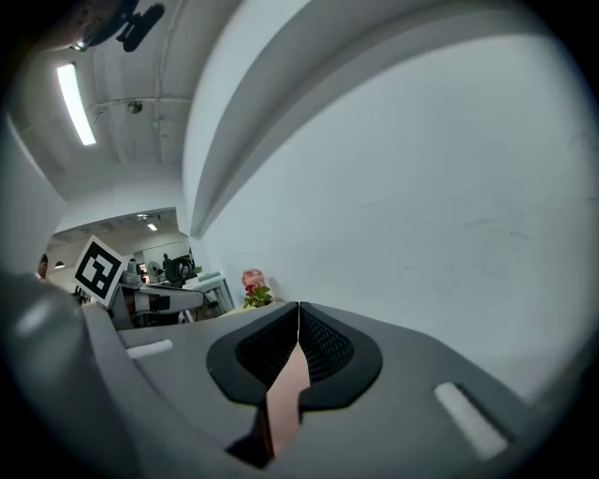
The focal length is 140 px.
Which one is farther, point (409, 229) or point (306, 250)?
point (306, 250)

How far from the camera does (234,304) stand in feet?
4.438

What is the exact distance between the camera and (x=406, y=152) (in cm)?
20.7

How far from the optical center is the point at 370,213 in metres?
0.284

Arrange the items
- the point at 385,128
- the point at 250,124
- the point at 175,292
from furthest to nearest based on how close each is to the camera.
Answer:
the point at 250,124 > the point at 385,128 > the point at 175,292

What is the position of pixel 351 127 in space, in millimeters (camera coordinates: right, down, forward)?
(115, -240, 268)

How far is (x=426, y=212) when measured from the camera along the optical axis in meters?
0.207

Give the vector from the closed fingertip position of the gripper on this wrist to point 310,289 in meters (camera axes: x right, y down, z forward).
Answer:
(0.039, 0.140, 0.352)

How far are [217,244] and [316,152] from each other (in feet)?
4.332

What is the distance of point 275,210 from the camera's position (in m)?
0.513

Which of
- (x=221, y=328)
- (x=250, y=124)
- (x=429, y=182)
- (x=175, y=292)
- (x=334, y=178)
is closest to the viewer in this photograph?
(x=221, y=328)

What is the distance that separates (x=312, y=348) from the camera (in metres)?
0.083

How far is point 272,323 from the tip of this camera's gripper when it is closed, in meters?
0.032

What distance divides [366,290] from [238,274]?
0.935 meters

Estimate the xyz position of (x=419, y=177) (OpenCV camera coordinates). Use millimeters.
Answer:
(217, -102, 203)

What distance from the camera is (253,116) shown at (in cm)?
41.4

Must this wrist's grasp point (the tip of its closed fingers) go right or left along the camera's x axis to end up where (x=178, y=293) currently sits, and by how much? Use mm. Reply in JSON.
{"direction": "left", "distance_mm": 163}

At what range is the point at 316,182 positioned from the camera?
36.6 cm

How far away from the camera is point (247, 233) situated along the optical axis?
0.721 m

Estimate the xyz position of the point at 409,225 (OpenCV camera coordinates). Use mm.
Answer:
(209, -13, 233)

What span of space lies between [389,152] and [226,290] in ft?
5.420

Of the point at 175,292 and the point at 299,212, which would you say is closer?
the point at 175,292

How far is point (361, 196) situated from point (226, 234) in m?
1.008

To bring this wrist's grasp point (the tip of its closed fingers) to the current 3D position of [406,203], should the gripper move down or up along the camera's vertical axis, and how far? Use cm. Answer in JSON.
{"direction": "up", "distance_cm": 10.9}

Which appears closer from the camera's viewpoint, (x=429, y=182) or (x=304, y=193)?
(x=429, y=182)

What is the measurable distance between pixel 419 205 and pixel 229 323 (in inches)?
12.44

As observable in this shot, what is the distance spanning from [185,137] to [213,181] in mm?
1552
